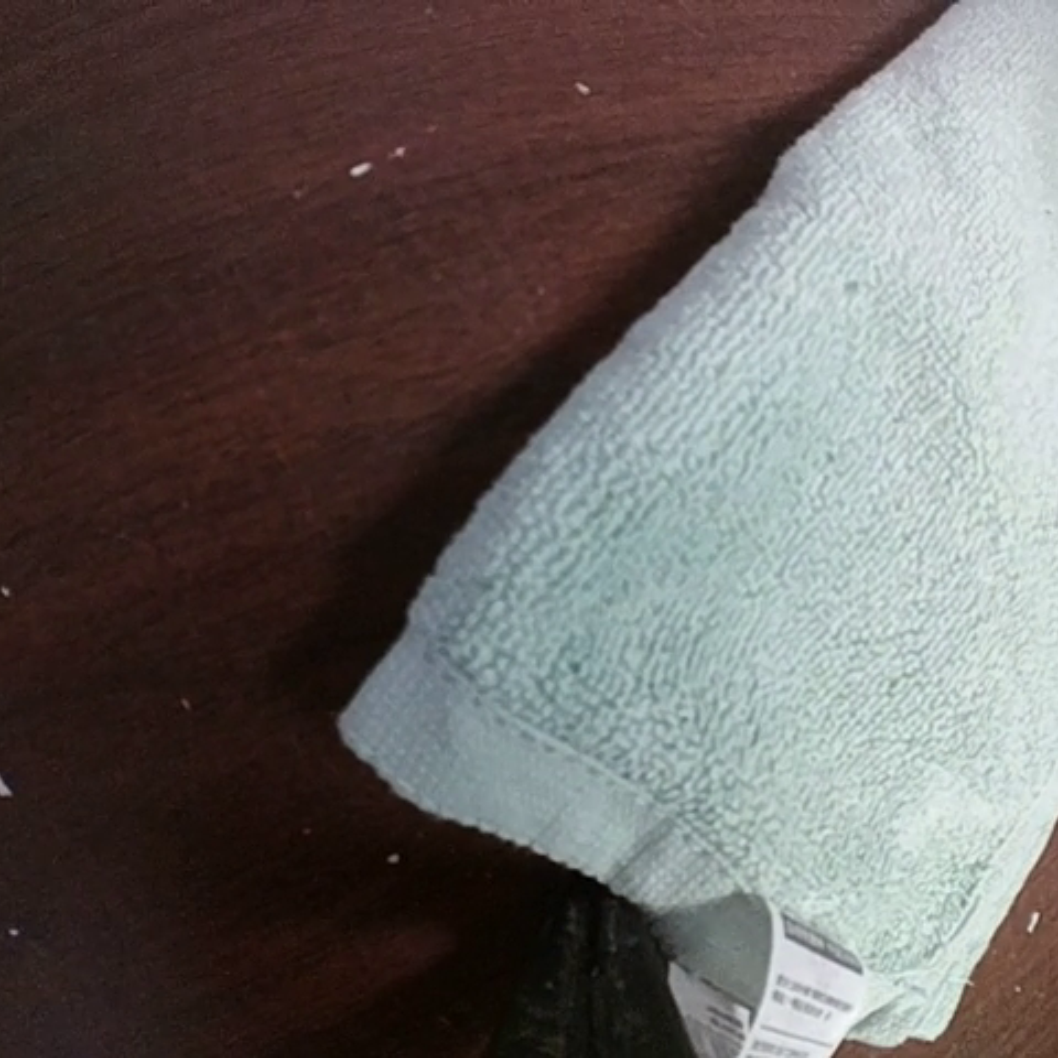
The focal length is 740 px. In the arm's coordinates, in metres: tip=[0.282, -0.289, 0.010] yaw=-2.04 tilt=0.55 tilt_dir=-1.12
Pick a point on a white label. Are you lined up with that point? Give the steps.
White label: pixel (812, 1003)
Spot straight below the gripper: (583, 925)
Offset right in the image ≈ 0.025 m
Offset up in the image ≈ -0.007 m
Image right, in the arm's axes = (cos(yaw), sin(yaw)) = (cos(-2.04), sin(-2.04)) = (-0.452, -0.892)
Image up, in the arm's axes = (-sin(yaw), cos(yaw)) = (0.892, -0.452)
Move = offset right × image right + offset up × image up = 0.025 × (-0.452, -0.892) + (-0.007) × (0.892, -0.452) = (-0.018, -0.019) m
New position = tip + move = (0.282, -0.289) + (-0.018, -0.019) = (0.264, -0.308) m
Length of the move = √((-0.018)² + (-0.019)²) = 0.026 m
Lined up (within 0.02 m)? 0.026 ≥ 0.02, so no
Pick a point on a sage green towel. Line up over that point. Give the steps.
Sage green towel: pixel (787, 629)
Spot straight below the gripper: (583, 925)
Offset right in the image ≈ 0.025 m
Offset up in the image ≈ 0.043 m
Image right, in the arm's axes = (cos(yaw), sin(yaw)) = (cos(-2.04), sin(-2.04)) = (-0.452, -0.892)
Image up, in the arm's axes = (-sin(yaw), cos(yaw)) = (0.892, -0.452)
Move = offset right × image right + offset up × image up = 0.025 × (-0.452, -0.892) + 0.043 × (0.892, -0.452) = (0.027, -0.042) m
New position = tip + move = (0.282, -0.289) + (0.027, -0.042) = (0.309, -0.331) m
Length of the move = √(0.027² + (-0.042)²) = 0.050 m
Already lined up (within 0.02 m)? 0.050 ≥ 0.02, so no
